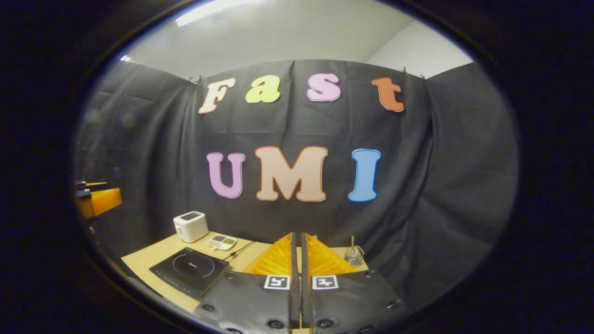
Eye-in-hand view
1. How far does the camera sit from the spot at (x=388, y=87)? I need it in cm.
Approx. 68.5cm
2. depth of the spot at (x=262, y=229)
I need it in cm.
Approx. 81.9cm
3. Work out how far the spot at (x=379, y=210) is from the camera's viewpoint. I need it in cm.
Approx. 71.8cm
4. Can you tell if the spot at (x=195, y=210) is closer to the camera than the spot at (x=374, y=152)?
No
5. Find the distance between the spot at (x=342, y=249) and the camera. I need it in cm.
Approx. 73.2cm
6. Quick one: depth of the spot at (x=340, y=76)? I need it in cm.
Approx. 71.7cm
